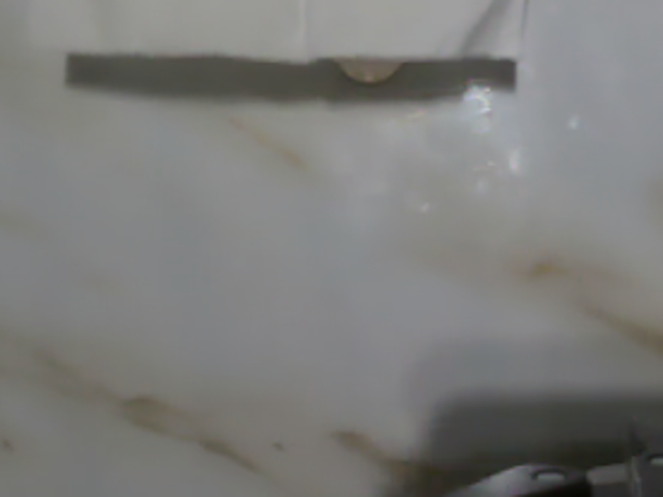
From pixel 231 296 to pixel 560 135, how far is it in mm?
122

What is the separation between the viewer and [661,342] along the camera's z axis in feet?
1.162

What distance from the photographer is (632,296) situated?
0.354 meters

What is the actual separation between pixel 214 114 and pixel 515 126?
0.099 metres

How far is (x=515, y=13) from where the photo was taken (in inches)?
12.52

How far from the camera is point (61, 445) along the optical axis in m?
0.379

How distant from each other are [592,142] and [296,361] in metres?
0.122

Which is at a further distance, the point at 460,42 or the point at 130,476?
the point at 130,476

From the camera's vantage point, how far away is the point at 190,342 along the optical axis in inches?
14.63

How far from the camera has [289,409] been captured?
0.369 metres

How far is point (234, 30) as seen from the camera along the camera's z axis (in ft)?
1.033

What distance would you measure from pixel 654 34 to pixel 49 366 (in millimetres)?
228

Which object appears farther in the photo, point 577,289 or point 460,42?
point 577,289

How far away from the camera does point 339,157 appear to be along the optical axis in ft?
1.189

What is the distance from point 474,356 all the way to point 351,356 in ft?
0.134

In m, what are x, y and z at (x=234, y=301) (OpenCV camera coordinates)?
(-0.032, 0.017, 0.369)

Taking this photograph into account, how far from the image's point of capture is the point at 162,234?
37.1cm

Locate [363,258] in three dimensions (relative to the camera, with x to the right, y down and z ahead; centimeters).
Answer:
(1.1, 0.3, 36.3)

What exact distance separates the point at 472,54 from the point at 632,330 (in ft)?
0.365

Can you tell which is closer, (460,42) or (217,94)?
(460,42)

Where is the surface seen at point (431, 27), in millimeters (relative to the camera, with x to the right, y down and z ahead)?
(28, -64, 310)
